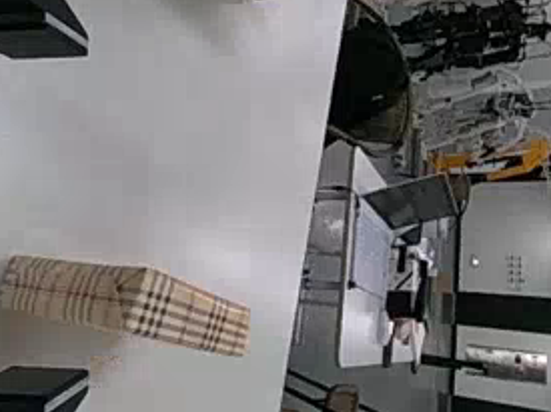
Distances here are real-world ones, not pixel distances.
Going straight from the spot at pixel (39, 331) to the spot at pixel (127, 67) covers 192 mm.
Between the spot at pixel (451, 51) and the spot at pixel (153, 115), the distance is 3225 mm.
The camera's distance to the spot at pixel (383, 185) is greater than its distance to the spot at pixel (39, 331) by 1176 mm.
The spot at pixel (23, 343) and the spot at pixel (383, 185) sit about 1300 mm from each other.
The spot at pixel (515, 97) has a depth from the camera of 3774 mm.
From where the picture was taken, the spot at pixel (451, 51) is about 3076 mm away.
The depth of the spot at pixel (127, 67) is 327 mm.
